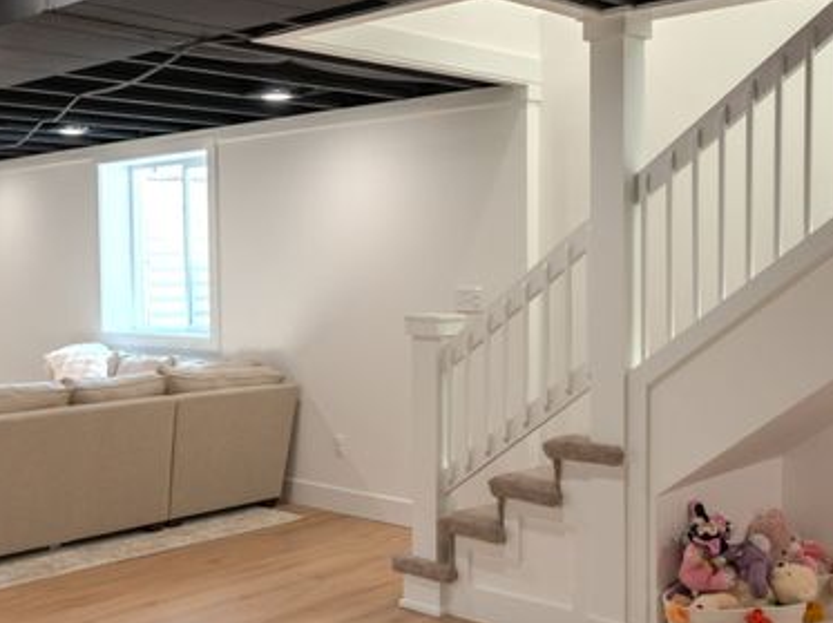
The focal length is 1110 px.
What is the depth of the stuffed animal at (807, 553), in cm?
418.8
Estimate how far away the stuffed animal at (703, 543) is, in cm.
388.5
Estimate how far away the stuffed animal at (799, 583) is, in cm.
383.8
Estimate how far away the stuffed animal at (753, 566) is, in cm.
389.5
